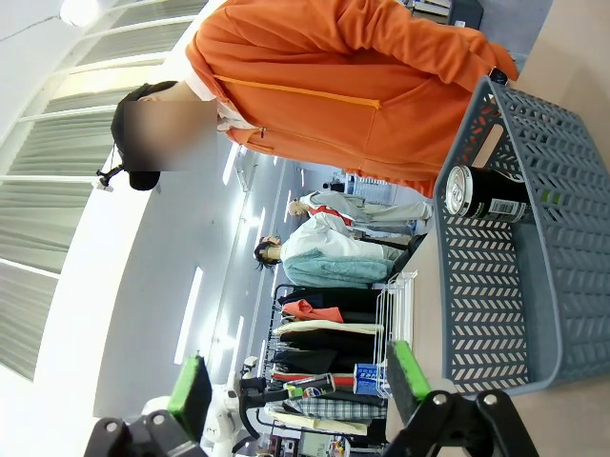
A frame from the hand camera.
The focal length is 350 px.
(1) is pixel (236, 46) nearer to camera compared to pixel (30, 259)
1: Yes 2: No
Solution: 1
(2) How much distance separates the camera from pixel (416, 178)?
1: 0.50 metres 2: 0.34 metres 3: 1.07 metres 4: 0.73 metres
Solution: 4
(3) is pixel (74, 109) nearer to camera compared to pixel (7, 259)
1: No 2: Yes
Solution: 1
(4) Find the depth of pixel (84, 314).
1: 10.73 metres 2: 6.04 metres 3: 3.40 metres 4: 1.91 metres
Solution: 4
